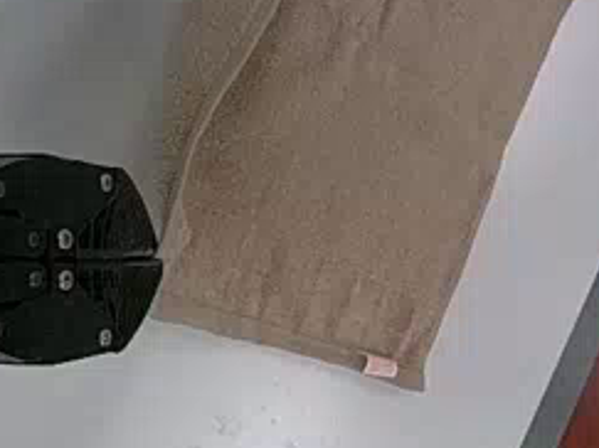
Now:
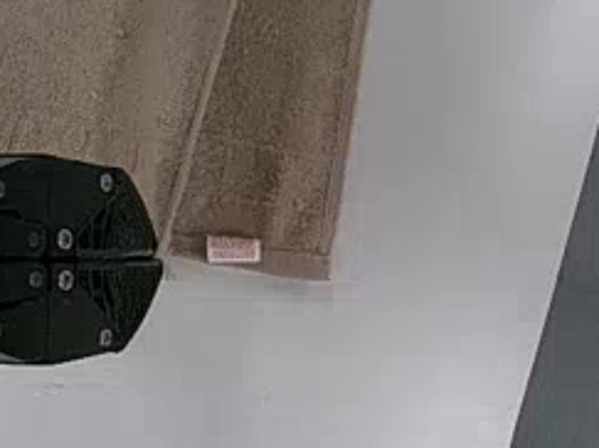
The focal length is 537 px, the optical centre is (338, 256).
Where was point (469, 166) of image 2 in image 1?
[510, 344]
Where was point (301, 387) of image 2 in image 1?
out of view
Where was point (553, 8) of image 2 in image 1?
[573, 247]
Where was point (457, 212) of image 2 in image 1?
[497, 374]
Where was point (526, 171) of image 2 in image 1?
[535, 349]
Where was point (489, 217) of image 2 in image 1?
[511, 378]
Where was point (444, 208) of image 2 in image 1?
[492, 370]
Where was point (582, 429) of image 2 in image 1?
out of view
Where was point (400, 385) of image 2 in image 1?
out of view
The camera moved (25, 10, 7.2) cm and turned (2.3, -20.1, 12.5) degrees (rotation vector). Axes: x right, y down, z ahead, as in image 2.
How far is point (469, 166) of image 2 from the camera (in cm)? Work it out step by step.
Same point in image 1: (510, 344)
Lens distortion: small
Without the rotation = (510, 344) rotated by (-2.3, 20.1, -12.5) degrees = (779, 316)
Shift in x = 779 - 469 = 310 px
Pixels from centre = 779 - 338 = 441 px
Depth = (focal length · move right - pixels from centre · move ahead) / shift = (537 · 25 - 441 · 7.2) / 310 = (13425 - 3175.2) / 310 = 10249.8 / 310 = 33.1 cm
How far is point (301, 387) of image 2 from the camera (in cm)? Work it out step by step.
Same point in image 1: out of view, so can't triangulate
Depth ≈ 30.8 cm
